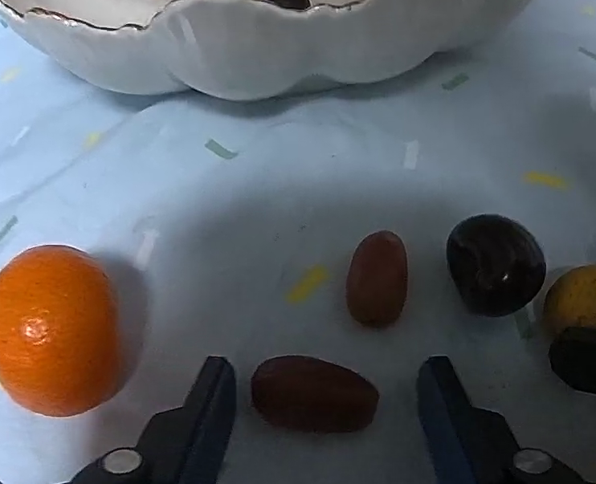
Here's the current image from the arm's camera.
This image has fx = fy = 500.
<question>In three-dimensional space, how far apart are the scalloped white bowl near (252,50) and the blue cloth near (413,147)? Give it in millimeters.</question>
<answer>Approximately 70 mm.</answer>
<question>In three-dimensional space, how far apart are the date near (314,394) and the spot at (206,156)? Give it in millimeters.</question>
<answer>Approximately 104 mm.</answer>
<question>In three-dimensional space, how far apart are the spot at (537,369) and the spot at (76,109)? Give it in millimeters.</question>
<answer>Approximately 216 mm.</answer>
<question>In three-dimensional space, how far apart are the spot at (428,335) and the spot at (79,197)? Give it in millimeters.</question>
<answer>Approximately 133 mm.</answer>
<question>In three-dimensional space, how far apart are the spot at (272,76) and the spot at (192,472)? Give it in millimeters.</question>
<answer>Approximately 125 mm.</answer>
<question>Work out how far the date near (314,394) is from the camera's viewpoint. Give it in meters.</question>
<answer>Approximately 0.113 m.</answer>
